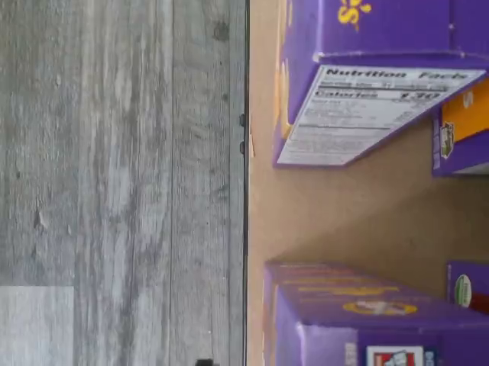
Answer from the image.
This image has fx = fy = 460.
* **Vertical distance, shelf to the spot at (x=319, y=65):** 19.4 centimeters
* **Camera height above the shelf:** 30.5 centimeters
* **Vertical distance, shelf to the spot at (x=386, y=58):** 19.7 centimeters
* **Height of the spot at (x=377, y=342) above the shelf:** 19.9 centimeters
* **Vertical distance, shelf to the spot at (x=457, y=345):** 19.8 centimeters
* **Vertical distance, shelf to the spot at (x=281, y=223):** 0.0 centimeters
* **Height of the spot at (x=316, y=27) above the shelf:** 19.5 centimeters
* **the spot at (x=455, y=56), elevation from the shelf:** 19.8 centimeters
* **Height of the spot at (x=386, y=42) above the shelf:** 19.9 centimeters
